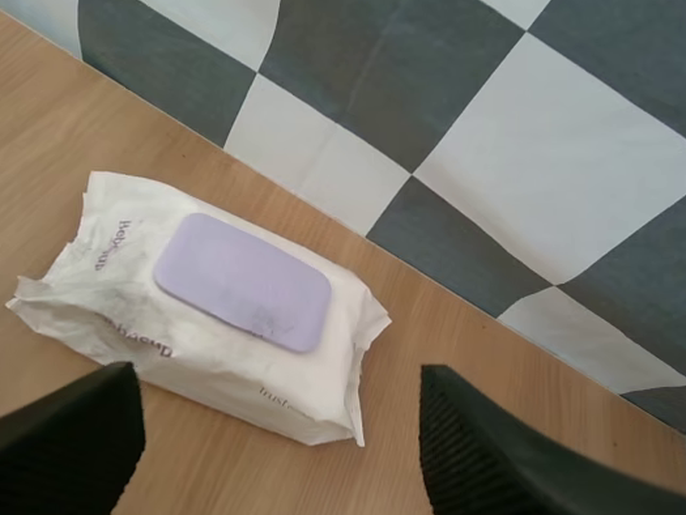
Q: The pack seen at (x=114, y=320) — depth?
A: The range from the camera to the pack seen at (x=114, y=320) is 28.9 centimetres.
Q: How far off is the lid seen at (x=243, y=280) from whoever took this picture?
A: Seen from the camera, the lid seen at (x=243, y=280) lies at a depth of 32.0 centimetres.
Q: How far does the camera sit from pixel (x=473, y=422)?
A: The distance from the camera to pixel (x=473, y=422) is 8.6 centimetres.
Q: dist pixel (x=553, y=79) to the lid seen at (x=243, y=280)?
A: Going straight from pixel (x=553, y=79) to the lid seen at (x=243, y=280) covers 23.8 centimetres.
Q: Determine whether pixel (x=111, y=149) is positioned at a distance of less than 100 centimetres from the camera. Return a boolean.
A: True
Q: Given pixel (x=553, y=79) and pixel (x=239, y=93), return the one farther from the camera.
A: Of pixel (x=553, y=79) and pixel (x=239, y=93), the more remote from the camera is pixel (x=239, y=93).
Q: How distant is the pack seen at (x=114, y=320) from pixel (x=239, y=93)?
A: The segment joining pixel (x=239, y=93) and the pack seen at (x=114, y=320) has a length of 23.5 centimetres.
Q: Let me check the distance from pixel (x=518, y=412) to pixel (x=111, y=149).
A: The estimated distance from pixel (x=111, y=149) to pixel (x=518, y=412) is 42.2 centimetres.
